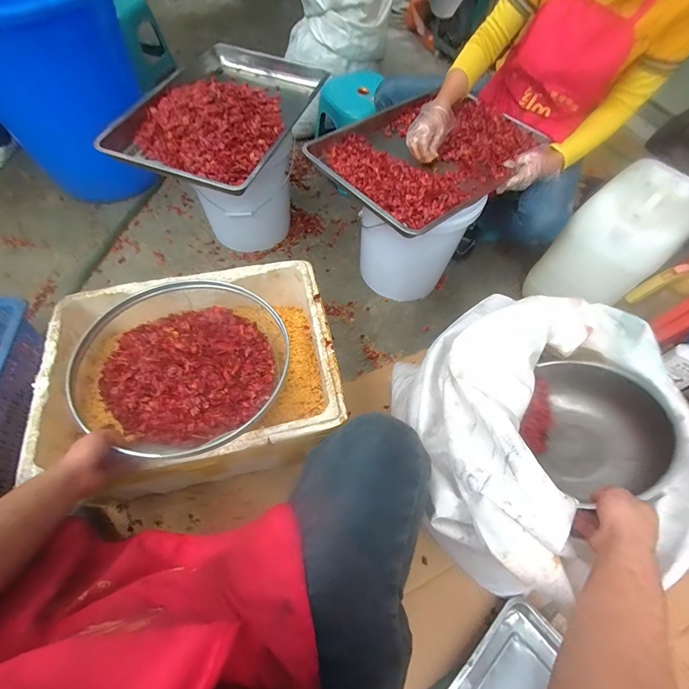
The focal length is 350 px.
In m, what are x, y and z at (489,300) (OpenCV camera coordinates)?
(0.285, -0.087, 0.686)

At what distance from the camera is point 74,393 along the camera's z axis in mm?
776

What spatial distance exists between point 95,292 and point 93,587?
0.629 meters

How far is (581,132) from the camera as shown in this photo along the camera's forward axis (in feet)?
3.038

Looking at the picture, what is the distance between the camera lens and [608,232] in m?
0.833

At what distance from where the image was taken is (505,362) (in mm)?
531

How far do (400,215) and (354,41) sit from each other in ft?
3.106

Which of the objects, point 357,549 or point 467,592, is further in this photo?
point 467,592

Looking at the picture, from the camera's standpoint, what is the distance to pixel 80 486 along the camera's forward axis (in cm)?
50.0

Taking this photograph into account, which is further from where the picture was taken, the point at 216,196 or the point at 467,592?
the point at 216,196

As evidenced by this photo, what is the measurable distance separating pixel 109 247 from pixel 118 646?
1.291m

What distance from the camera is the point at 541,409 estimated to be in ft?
2.140

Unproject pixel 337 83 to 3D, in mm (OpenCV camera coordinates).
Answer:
(-26, -964, 1291)

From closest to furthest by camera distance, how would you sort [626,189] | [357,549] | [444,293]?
1. [357,549]
2. [626,189]
3. [444,293]

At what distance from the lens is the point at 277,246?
127.6 cm

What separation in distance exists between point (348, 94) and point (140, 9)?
99.4 cm

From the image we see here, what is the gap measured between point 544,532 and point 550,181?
0.864 m

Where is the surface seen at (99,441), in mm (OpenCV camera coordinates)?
(-379, 150, 542)

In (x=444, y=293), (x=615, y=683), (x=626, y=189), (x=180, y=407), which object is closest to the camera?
(x=615, y=683)

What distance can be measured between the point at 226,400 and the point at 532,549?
538mm

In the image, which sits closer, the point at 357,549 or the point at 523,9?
the point at 357,549

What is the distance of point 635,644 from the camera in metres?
0.291

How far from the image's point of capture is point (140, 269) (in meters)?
1.236
